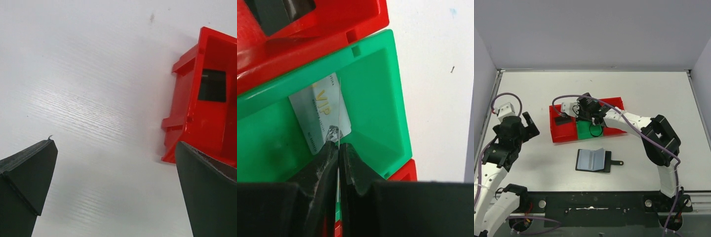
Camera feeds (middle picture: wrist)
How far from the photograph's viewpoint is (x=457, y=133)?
42.4 cm

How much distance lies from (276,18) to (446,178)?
0.432 metres

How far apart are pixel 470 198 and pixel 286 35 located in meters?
0.185

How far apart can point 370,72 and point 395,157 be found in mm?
81

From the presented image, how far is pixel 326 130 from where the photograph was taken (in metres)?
0.230

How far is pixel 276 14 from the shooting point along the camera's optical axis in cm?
17.0

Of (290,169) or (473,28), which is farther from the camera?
(473,28)

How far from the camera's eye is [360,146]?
22.7 centimetres

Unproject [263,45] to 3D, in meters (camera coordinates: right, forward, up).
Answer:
(-0.073, 0.163, 0.057)

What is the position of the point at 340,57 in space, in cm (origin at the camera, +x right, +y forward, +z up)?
(-1.0, 13.0, 3.7)

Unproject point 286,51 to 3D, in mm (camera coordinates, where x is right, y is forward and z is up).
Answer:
(-38, 113, 36)

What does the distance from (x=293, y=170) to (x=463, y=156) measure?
1.282ft

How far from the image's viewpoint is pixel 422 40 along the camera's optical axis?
290 millimetres

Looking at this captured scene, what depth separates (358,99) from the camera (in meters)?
0.206

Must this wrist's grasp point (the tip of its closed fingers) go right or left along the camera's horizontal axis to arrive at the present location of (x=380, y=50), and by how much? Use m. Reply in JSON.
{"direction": "right", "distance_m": 0.029}

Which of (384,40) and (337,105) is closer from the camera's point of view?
(384,40)

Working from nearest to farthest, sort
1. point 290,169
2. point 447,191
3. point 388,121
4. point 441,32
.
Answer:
point 447,191 → point 388,121 → point 290,169 → point 441,32

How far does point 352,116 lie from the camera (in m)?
0.232

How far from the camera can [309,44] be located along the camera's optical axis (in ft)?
0.390

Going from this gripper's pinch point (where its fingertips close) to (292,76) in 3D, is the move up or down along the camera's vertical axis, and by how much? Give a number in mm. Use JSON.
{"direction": "up", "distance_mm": 41}

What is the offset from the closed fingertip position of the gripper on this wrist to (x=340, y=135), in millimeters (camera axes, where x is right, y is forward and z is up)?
(-5, 95, -2)

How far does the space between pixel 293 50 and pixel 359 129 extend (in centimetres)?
13.6

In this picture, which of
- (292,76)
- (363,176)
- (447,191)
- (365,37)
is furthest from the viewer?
(365,37)

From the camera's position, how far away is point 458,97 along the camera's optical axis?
1.274 ft

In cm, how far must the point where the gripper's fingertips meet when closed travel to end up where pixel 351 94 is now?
7.5

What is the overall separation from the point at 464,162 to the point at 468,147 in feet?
0.125
